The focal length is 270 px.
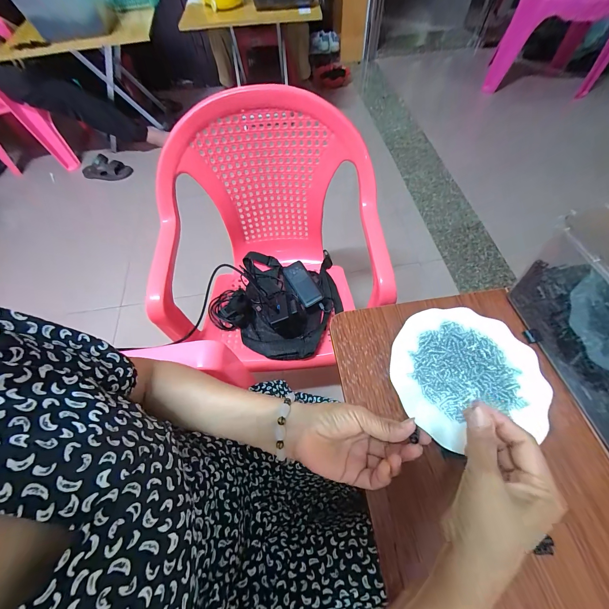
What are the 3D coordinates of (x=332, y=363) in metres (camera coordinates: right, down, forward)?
(0.062, 0.134, 0.617)

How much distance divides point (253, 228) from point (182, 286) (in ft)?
0.995

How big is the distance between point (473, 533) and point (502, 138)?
7.723ft

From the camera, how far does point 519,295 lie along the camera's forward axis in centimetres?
38.7

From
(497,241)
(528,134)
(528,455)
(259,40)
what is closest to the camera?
(528,455)

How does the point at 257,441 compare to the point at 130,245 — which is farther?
the point at 130,245

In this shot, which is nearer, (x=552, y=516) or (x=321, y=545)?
(x=552, y=516)

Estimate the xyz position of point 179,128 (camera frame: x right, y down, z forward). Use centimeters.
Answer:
(-22.6, -31.8, 49.1)

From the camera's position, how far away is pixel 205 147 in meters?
0.537

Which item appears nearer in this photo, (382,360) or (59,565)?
(59,565)

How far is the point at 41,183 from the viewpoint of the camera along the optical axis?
1.344 meters

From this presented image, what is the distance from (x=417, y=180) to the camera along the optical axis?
4.258 feet

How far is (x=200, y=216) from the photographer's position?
653 mm

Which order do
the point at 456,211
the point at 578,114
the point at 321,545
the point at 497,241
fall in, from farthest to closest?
the point at 497,241 → the point at 578,114 → the point at 456,211 → the point at 321,545

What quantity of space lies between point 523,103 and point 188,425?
232.0cm

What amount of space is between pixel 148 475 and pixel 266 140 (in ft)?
1.933

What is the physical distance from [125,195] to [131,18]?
0.709 meters

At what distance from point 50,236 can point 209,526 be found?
5.811ft

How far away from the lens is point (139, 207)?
1.465m

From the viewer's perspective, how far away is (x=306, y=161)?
0.585 metres

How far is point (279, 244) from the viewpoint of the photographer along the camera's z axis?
2.395ft

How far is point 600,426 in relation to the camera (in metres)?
0.316

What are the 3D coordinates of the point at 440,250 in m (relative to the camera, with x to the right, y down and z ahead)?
(0.560, -0.223, 1.117)
